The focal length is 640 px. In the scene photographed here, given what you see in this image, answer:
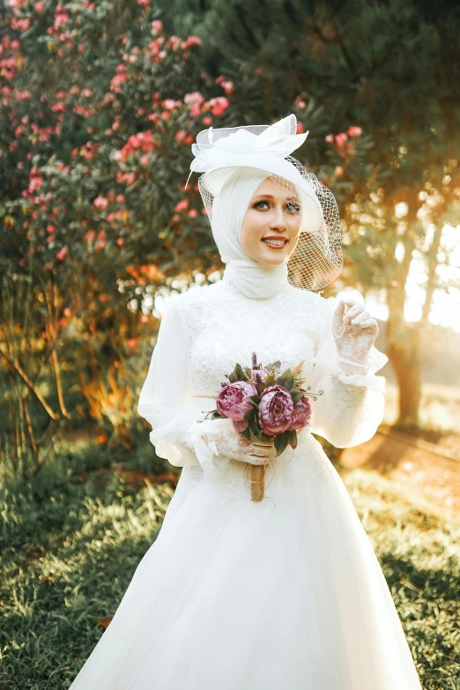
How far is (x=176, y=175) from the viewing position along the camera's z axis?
5.15 metres

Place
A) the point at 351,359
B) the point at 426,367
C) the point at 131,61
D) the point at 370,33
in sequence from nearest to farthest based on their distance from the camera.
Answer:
1. the point at 351,359
2. the point at 370,33
3. the point at 131,61
4. the point at 426,367

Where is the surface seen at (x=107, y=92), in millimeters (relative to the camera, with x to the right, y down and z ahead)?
(-1051, -2154, 5504)

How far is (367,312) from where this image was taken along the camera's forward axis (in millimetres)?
2020

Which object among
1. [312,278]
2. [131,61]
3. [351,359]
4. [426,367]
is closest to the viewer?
[351,359]

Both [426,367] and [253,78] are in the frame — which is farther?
[426,367]

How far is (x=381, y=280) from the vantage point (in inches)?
254

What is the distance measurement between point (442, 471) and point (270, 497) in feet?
18.8

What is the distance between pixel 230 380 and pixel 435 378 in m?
7.81

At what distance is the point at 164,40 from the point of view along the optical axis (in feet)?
17.3

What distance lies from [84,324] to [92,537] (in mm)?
2530

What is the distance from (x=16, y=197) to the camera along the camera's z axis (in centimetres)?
593

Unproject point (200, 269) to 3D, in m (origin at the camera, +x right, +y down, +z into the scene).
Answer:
(-0.25, -0.64, 5.45)

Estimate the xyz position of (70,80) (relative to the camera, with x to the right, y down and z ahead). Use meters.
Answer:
(-1.43, -2.38, 5.80)

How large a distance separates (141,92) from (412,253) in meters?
3.26

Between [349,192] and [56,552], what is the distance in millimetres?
3475

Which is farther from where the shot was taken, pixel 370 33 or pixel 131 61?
pixel 131 61

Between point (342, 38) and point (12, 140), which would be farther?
point (12, 140)

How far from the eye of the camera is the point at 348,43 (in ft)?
15.3

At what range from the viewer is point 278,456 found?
2.15m

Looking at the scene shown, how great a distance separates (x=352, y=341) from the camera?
203 cm

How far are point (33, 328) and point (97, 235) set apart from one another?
1.19 meters

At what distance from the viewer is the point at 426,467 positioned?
7336 millimetres
